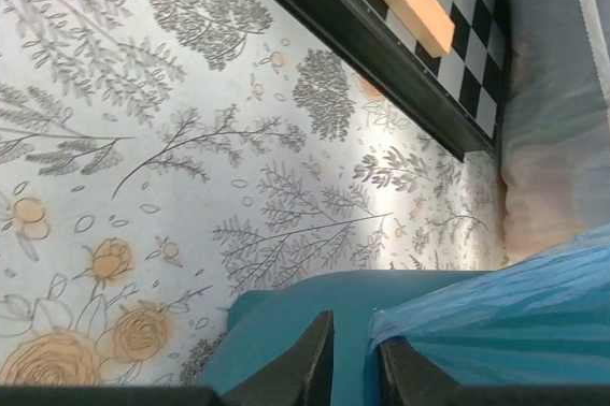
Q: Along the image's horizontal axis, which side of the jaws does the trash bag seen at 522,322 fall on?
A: right
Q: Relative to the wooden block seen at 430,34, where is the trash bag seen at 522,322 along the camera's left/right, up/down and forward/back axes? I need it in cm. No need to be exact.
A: 1 cm to the right, 18 cm down, 16 cm back
